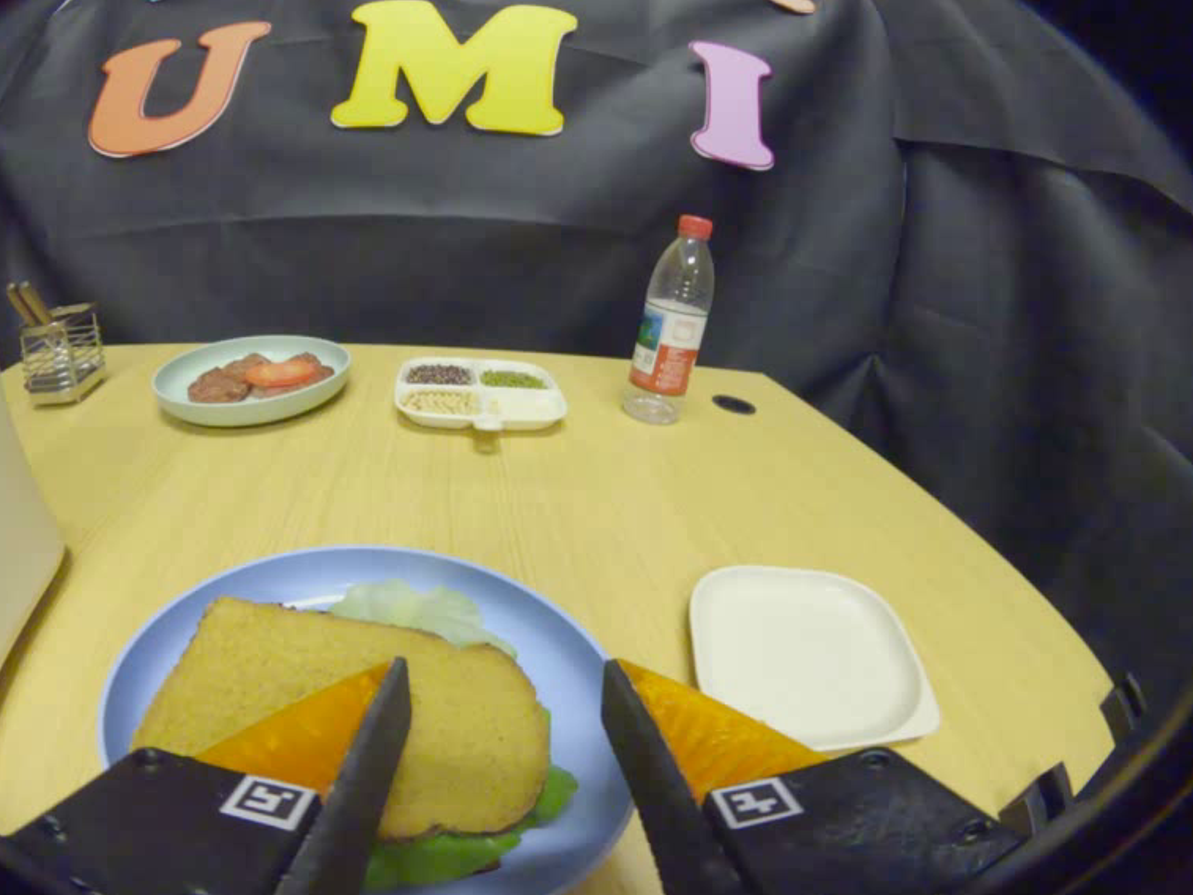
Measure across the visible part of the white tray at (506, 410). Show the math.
True span: about 16.8 cm
Opposite edges: (394, 391), (562, 397)
Span in pixels = sqrt((562 - 394)^2 + (397 - 391)^2) = 168 px
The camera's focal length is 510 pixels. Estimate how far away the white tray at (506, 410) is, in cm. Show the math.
Depth = focal length * true span / span in pixels = 510 * 16.8 / 168 = 51.0 cm
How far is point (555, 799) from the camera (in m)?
0.14
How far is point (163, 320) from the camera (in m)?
0.64
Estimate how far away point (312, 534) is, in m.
0.29
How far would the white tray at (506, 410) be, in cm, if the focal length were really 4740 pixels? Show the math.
Depth = focal length * true span / span in pixels = 4740 * 16.8 / 168 = 474.0 cm
